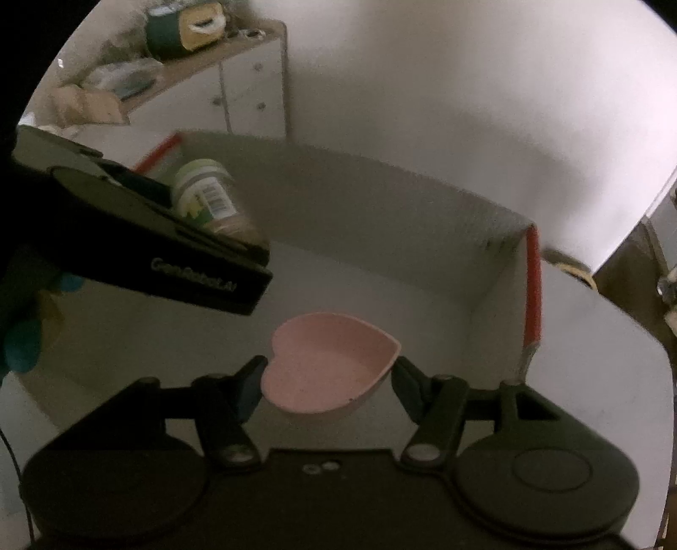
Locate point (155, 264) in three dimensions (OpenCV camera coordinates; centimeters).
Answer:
(-5.0, -0.7, 7.9)

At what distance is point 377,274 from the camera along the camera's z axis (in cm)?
26.5

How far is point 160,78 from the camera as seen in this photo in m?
0.477

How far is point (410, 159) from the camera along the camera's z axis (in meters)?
0.942

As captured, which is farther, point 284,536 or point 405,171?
point 405,171

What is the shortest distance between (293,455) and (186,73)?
0.744 meters

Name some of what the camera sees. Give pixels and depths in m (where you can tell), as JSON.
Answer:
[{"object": "pink heart-shaped bowl", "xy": [328, 372], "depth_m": 0.137}, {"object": "box floor", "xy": [381, 292], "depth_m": 0.257}, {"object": "jar", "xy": [207, 199]}]

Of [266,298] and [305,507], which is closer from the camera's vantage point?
[305,507]

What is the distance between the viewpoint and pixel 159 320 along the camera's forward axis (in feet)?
0.761

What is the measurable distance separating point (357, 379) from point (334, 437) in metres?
0.083

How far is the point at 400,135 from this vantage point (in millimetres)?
888

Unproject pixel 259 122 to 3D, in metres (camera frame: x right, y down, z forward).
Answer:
(-0.223, -0.506, 0.849)

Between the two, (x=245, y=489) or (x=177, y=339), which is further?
(x=177, y=339)

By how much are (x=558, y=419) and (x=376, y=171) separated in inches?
6.79

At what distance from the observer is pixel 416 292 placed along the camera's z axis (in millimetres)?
257

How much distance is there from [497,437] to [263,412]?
0.169 m

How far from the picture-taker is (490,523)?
38 mm

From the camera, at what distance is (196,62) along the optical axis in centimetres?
54.8
